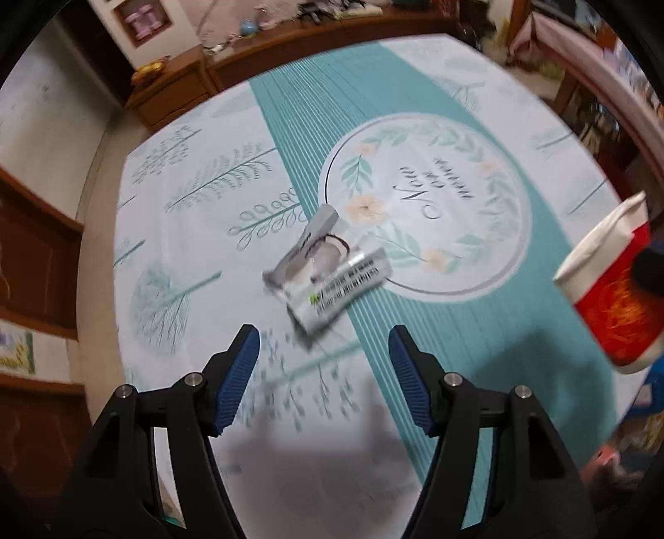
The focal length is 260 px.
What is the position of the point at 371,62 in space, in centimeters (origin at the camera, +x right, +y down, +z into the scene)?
(6.9, -30.3, 29.4)

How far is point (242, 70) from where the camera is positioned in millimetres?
1166

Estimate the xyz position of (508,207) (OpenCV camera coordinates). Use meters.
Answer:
(0.175, -0.052, 0.194)

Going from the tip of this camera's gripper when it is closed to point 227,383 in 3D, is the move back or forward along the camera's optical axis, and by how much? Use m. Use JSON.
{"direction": "back", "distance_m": 0.054}

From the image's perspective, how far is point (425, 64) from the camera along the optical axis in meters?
0.282

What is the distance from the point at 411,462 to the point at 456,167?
264mm

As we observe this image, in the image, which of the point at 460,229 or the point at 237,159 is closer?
the point at 460,229

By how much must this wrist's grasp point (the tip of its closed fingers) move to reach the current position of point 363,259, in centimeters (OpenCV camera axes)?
(2.8, -3.7, 5.9)

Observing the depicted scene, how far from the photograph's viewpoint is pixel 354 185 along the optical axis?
22.1 centimetres

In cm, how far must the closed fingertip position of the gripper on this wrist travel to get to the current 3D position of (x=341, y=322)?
5.6

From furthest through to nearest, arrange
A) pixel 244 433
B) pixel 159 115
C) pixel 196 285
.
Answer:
pixel 159 115, pixel 196 285, pixel 244 433

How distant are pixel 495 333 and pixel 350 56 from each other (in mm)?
421

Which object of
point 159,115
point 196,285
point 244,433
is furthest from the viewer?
point 159,115

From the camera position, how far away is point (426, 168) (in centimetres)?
21.8

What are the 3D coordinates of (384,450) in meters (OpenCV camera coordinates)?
(0.043, 0.140, 0.148)

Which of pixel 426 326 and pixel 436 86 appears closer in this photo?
pixel 426 326

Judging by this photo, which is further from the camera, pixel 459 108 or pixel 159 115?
pixel 159 115

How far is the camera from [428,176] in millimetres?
215

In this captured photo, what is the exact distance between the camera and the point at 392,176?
0.720 ft

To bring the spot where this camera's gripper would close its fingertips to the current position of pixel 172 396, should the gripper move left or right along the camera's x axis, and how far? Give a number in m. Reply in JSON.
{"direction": "left", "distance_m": 0.049}

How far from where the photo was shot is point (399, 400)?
0.525 ft

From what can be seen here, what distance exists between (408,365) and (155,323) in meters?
0.232

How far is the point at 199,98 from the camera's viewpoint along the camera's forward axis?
1140mm

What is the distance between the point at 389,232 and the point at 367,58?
31.1 cm

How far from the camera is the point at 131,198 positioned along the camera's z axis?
0.271 metres

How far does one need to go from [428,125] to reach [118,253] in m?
0.401

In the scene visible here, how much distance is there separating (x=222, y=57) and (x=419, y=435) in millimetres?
1773
